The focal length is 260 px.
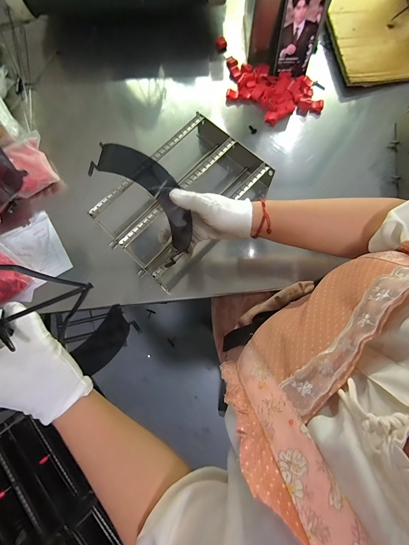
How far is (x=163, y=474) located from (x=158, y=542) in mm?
61

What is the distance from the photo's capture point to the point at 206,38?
654 mm

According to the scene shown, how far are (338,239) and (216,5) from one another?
62.9cm

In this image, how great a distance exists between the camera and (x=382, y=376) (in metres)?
0.191

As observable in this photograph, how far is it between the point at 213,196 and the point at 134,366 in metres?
1.147

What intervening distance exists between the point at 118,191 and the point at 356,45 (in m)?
0.649

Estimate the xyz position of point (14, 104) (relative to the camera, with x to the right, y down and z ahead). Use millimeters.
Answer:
(-446, -395, 610)

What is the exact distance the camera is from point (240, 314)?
0.532 meters

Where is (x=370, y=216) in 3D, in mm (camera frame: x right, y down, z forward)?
(220, -74, 345)

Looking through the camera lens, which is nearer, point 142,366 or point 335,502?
point 335,502

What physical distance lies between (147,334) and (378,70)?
1222 millimetres

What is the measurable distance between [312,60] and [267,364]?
0.730m

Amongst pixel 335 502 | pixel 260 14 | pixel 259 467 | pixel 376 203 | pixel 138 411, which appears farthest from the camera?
pixel 138 411

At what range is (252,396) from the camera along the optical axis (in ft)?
0.774

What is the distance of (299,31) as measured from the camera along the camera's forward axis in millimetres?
535

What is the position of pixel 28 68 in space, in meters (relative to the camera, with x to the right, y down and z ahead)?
(-0.425, -0.495, 0.631)

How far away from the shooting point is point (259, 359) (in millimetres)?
270

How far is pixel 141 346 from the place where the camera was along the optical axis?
1.312m

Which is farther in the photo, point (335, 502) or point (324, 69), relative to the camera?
point (324, 69)

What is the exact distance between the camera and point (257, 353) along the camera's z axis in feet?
0.920

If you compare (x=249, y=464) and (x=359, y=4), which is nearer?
(x=249, y=464)

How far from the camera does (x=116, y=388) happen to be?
121.9cm

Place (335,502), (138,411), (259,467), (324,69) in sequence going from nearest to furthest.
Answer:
(335,502)
(259,467)
(324,69)
(138,411)
